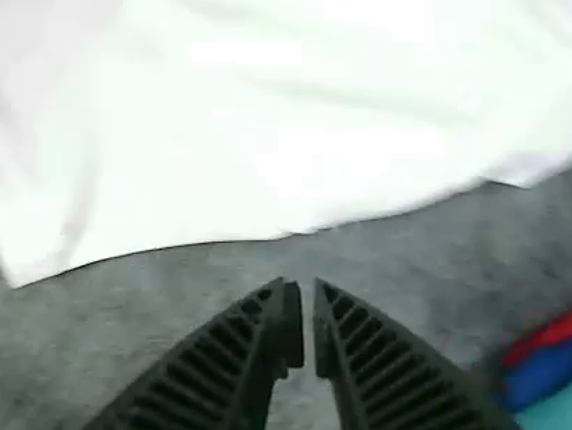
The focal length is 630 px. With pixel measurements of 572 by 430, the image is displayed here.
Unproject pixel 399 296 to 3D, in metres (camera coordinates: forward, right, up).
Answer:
(0.244, 0.044, -0.032)

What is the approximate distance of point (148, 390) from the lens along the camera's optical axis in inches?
3.90

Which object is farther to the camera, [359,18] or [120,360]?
[120,360]

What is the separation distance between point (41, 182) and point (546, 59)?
17.7 cm

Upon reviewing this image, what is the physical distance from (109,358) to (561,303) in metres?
0.179

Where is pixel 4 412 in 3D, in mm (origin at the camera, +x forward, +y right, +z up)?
(264, -111, -78)

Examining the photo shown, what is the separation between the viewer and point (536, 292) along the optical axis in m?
0.244

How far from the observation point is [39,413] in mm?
264

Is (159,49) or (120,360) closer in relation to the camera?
(159,49)

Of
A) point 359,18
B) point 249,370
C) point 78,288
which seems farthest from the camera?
point 78,288

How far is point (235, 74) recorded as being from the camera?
0.211 m

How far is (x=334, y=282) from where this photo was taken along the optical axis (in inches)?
9.48

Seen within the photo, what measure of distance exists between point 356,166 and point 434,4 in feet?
0.196

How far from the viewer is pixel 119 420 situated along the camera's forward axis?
93 millimetres

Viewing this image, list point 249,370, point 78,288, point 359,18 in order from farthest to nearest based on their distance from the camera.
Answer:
1. point 78,288
2. point 359,18
3. point 249,370

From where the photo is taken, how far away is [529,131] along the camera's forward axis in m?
0.218

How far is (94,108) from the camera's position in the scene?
0.708 ft

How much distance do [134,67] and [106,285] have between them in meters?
0.082

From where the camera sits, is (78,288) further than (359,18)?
Yes

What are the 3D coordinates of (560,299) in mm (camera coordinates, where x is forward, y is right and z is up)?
(245, 109, -34)

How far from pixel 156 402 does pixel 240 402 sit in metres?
0.013

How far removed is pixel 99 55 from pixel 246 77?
4.7 cm

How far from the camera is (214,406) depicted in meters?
0.097
